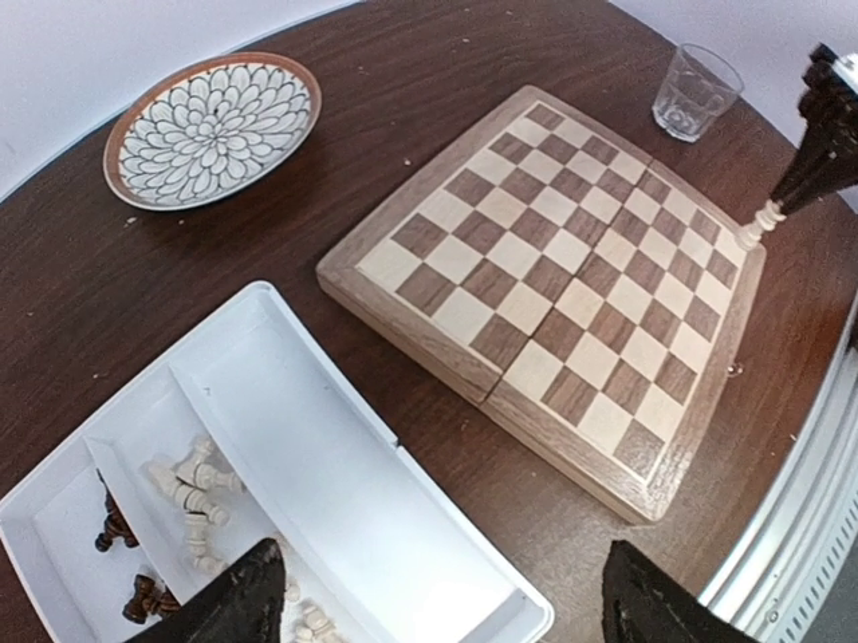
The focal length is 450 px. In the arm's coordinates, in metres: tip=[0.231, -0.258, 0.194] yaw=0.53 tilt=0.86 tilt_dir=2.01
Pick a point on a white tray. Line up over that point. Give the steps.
White tray: pixel (389, 556)
Spot straight below the gripper: (415, 542)
Error right in the picture ≈ -0.016 m
Error up in the picture ≈ -0.009 m
Picture right, in the arm's axes = (cos(yaw), sin(yaw)) = (cos(0.53), sin(0.53)) = (0.863, 0.506)
Picture up, in the arm's axes = (-sin(yaw), cos(yaw)) = (-0.506, 0.863)
Move = error right × picture right + error up × picture up = -0.016 × (0.863, 0.506) + (-0.009) × (-0.506, 0.863) = (-0.009, -0.016) m
Goal = tip + move = (0.231, -0.258) + (-0.009, -0.016) = (0.222, -0.274) m
Length of the move = √((-0.009)² + (-0.016)²) = 0.018 m
Lined up already (within 0.02 m)? 0.018 < 0.02, so yes
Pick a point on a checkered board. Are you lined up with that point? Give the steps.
Checkered board: pixel (546, 267)
Spot straight below the gripper: (415, 542)
Error right in the picture ≈ 0.087 m
Error up in the picture ≈ 0.182 m
Picture right, in the arm's axes = (cos(yaw), sin(yaw)) = (cos(0.53), sin(0.53)) = (0.863, 0.506)
Picture up, in the arm's axes = (-sin(yaw), cos(yaw)) = (-0.506, 0.863)
Move = error right × picture right + error up × picture up = 0.087 × (0.863, 0.506) + 0.182 × (-0.506, 0.863) = (-0.017, 0.201) m
Goal = tip + move = (0.231, -0.258) + (-0.017, 0.201) = (0.214, -0.057) m
Length of the move = √((-0.017)² + 0.201²) = 0.202 m
Lined up (within 0.02 m)? 0.202 ≥ 0.02, so no
